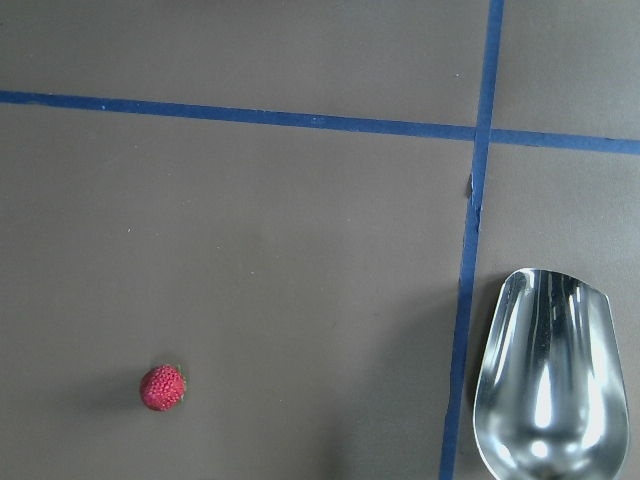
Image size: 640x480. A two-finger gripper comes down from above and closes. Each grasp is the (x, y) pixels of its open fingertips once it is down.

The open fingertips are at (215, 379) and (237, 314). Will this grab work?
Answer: No

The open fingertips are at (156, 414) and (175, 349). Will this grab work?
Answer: Yes

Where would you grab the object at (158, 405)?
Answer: [[148, 354], [189, 411]]

